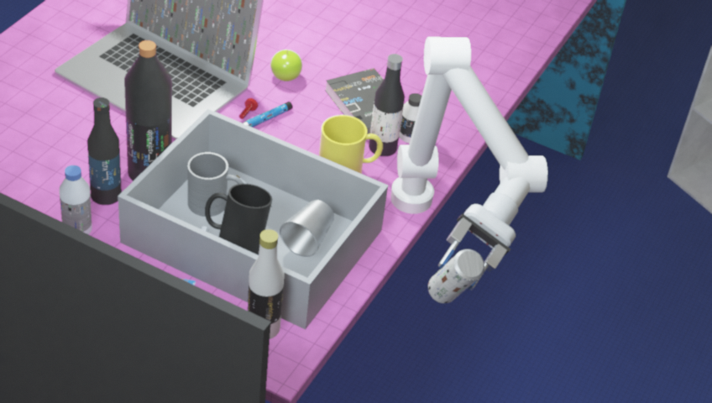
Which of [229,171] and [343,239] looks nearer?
[343,239]

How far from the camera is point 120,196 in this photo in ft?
7.90

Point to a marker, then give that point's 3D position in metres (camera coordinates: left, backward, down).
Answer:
(269, 114), at (0.181, -2.773, -0.181)

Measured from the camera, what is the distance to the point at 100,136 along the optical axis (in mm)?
2451

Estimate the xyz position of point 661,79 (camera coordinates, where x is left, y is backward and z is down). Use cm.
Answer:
(-98.5, -428.6, -39.4)

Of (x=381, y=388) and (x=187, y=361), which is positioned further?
(x=381, y=388)

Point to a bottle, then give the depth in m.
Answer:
(388,108), 2.647 m

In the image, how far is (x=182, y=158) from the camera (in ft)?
8.42

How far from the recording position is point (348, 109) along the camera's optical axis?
2.80 metres

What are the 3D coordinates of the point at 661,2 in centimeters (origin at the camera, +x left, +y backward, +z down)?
(-105.9, -460.8, -68.9)

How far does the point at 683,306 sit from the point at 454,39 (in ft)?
5.14

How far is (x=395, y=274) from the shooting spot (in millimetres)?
3545

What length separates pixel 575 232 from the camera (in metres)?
3.73

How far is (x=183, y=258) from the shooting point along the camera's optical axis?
242.3 cm

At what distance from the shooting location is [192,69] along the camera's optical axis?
9.403ft

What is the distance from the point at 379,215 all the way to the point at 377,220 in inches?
0.42

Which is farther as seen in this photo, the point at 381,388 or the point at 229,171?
the point at 381,388

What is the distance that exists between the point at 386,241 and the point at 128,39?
797 mm

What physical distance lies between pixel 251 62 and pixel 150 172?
0.45m
